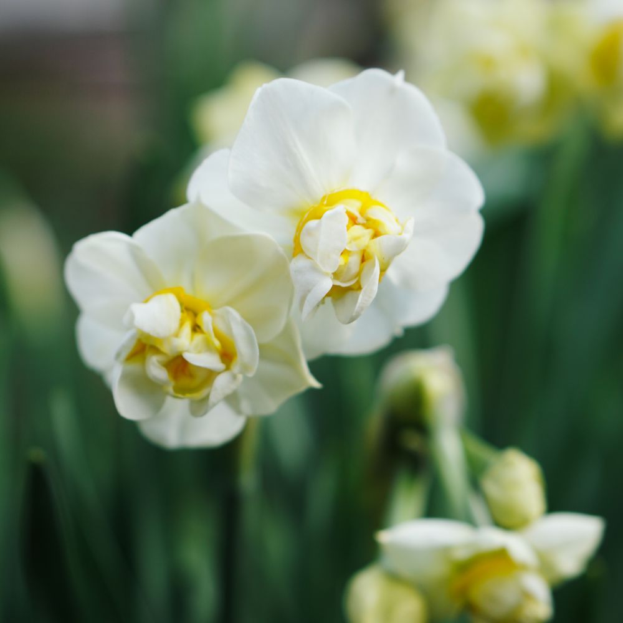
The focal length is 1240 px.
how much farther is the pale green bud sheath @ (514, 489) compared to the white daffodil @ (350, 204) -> It's 0.033 m deeper.
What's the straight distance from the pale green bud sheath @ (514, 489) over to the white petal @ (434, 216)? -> Roughly 0.054 m.
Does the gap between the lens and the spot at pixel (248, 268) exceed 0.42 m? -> No.
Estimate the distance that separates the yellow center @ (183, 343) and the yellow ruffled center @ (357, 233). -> Around 0.029 m.
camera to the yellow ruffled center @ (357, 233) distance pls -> I'd estimate 0.174 m.
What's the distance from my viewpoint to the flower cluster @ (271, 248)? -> Maybe 0.176 m.
